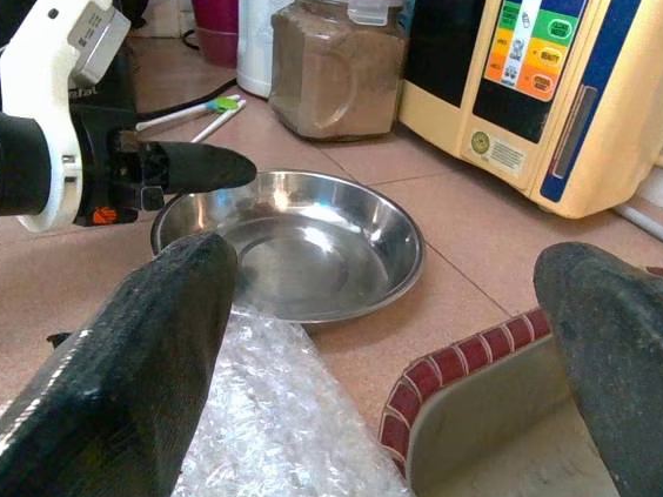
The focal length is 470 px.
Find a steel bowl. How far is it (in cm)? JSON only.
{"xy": [328, 250], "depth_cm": 32.6}
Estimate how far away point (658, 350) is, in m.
0.064
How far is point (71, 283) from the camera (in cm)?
26.7
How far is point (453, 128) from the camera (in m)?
0.432
